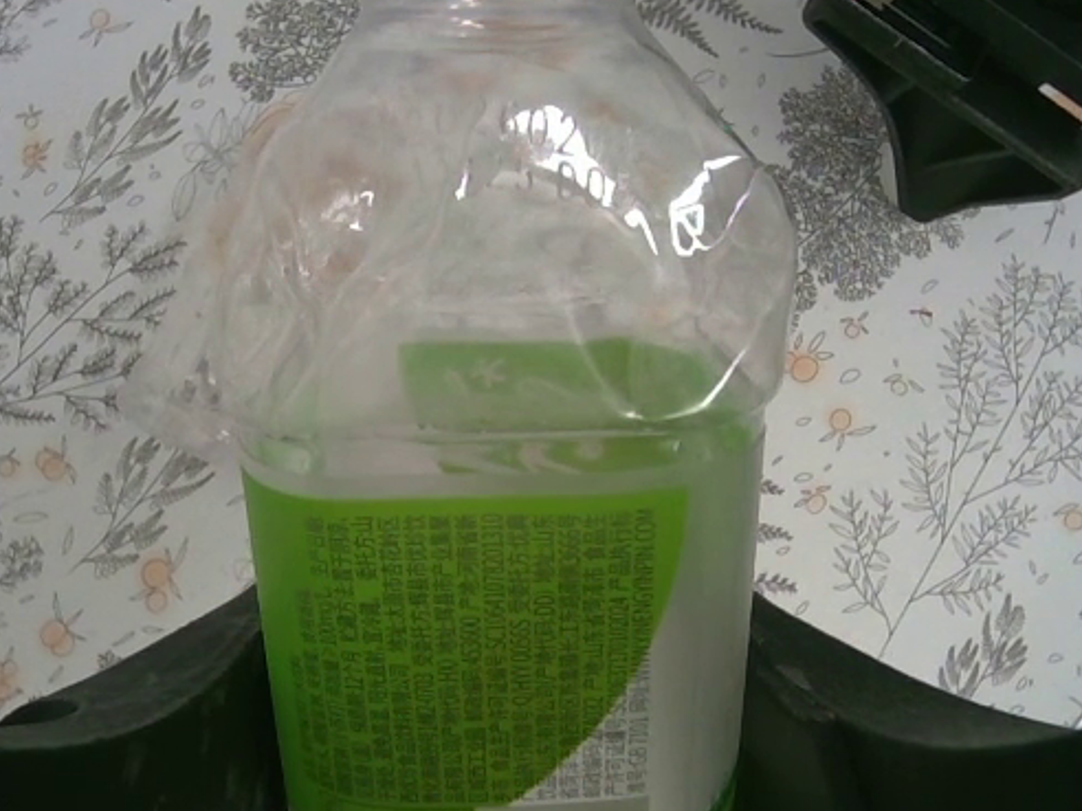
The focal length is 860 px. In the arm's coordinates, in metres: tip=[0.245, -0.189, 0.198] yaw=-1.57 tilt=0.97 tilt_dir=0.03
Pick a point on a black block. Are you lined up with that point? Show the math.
Black block: pixel (1008, 36)
Spot straight below the gripper: (511, 552)
Error right in the picture ≈ 0.131 m
Error up in the picture ≈ 0.137 m
Picture right, in the arm's axes = (cos(yaw), sin(yaw)) = (cos(-1.57), sin(-1.57)) = (0.001, -1.000)
Picture up, in the arm's axes = (-sin(yaw), cos(yaw)) = (1.000, 0.001)
Move = error right × picture right + error up × picture up = 0.131 × (0.001, -1.000) + 0.137 × (1.000, 0.001) = (0.137, -0.131) m
New position = tip + move = (0.245, -0.189) + (0.137, -0.131) = (0.382, -0.320) m
Distance to move = √(0.137² + (-0.131)²) = 0.190 m
Lined up (within 0.02 m)? 0.190 ≥ 0.02, so no
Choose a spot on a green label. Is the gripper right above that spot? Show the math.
Green label: pixel (469, 638)
Spot straight below the gripper: (511, 552)
Error right in the picture ≈ 0.000 m
Error up in the picture ≈ -0.006 m
Picture right, in the arm's axes = (cos(yaw), sin(yaw)) = (cos(-1.57), sin(-1.57)) = (0.001, -1.000)
Picture up, in the arm's axes = (-sin(yaw), cos(yaw)) = (1.000, 0.001)
Move = error right × picture right + error up × picture up = 0.000 × (0.001, -1.000) + (-0.006) × (1.000, 0.001) = (-0.006, 0.000) m
New position = tip + move = (0.245, -0.189) + (-0.006, 0.000) = (0.239, -0.189) m
Distance to move = √((-0.006)² + 0.000²) = 0.006 m
Lined up (within 0.02 m)? 0.006 < 0.02, so yes
